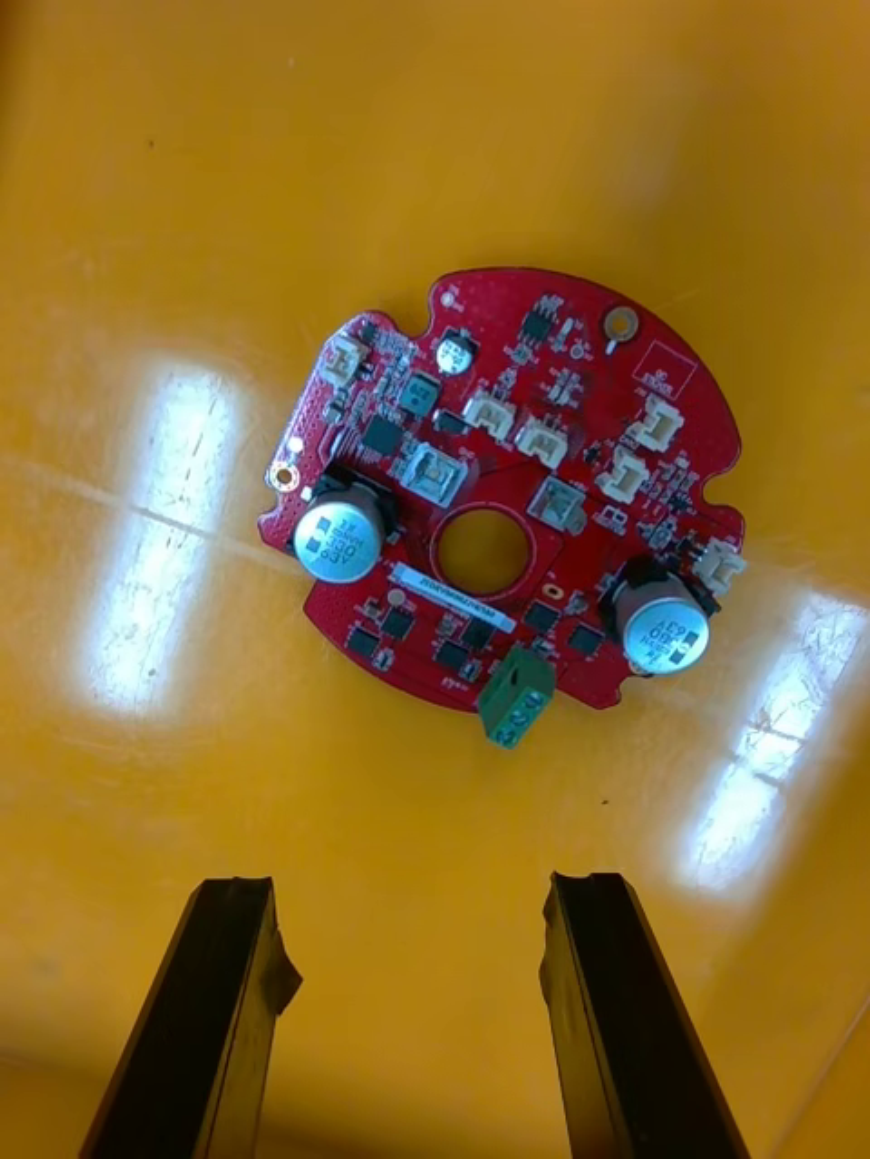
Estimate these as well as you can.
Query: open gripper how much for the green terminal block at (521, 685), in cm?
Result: 1.9 centimetres
